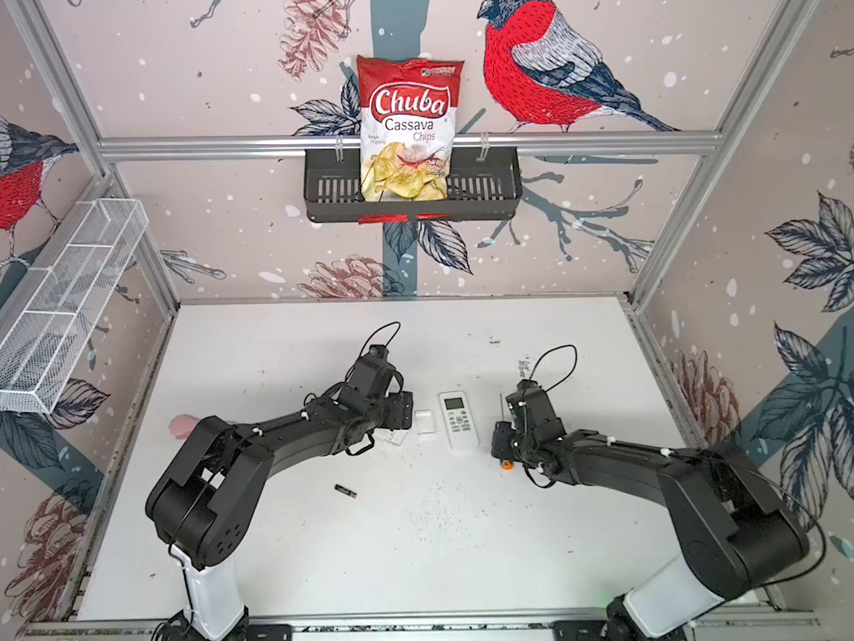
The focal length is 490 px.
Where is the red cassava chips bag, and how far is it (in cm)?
(408, 106), 84.2 cm
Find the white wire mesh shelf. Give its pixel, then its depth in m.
(54, 312), 0.785 m
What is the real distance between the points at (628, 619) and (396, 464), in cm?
44.5
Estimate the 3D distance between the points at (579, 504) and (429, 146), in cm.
70.6
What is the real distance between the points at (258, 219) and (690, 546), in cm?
96.6
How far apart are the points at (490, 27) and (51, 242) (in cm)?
83.3
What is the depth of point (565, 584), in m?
0.811
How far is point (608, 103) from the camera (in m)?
0.919
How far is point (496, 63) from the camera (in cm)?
87.4
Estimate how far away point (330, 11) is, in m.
0.811
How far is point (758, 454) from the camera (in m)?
0.872
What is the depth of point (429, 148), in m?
0.873
